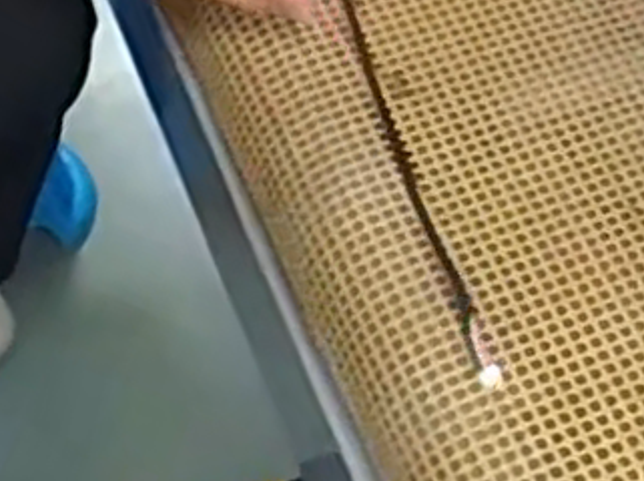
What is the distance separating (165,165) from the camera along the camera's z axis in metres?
1.15

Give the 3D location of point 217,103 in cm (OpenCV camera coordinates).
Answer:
(-3.8, -5.0, 50.1)

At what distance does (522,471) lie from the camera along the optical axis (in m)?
0.40

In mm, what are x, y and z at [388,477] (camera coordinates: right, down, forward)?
(21, 76, 429)

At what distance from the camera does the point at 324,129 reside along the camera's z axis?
0.47 metres

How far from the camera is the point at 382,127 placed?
1.535 ft

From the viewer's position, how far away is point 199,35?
503 mm

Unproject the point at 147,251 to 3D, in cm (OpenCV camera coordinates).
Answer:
(-14.9, 1.0, 117.1)

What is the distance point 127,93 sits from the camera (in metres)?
1.12

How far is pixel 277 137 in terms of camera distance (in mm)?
479

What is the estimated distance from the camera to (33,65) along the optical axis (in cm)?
58.4

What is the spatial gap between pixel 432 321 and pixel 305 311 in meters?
0.05

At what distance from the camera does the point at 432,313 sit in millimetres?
433
